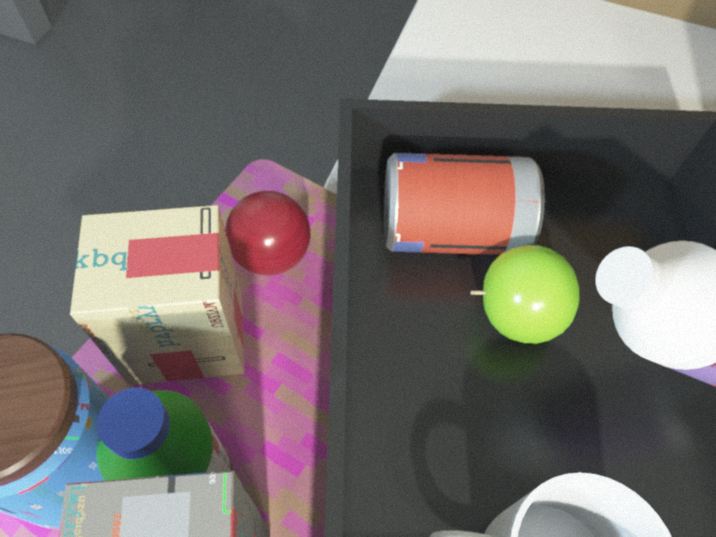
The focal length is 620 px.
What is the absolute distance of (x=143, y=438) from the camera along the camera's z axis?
0.918 ft

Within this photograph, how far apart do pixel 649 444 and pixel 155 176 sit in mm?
1144

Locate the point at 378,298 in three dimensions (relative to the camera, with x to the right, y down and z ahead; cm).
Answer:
(1.5, 2.3, 47.3)

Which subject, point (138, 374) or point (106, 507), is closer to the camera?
point (106, 507)

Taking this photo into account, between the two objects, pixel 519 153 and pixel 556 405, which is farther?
pixel 519 153

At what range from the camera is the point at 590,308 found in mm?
475

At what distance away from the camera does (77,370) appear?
1.078 feet

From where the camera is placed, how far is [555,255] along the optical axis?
423 millimetres

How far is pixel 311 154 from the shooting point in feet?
4.497

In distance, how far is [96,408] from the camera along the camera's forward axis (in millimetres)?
331

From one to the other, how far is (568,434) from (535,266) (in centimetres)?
11.9

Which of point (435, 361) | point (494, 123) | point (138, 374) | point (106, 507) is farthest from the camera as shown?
point (494, 123)

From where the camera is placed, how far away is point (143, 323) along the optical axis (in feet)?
1.169

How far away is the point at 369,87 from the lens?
1.482 metres

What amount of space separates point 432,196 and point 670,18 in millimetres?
417

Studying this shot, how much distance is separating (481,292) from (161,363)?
223mm

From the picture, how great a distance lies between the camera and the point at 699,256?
325 mm

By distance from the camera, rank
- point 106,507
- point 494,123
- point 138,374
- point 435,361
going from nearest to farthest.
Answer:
point 106,507 → point 138,374 → point 435,361 → point 494,123

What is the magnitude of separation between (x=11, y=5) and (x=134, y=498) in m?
1.543

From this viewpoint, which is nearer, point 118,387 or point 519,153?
point 118,387

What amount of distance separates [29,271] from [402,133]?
38.41 inches

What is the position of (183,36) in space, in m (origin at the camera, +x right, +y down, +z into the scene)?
(-0.435, -0.580, 1.549)

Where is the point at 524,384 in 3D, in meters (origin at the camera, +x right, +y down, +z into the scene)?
(0.118, 0.083, 0.442)
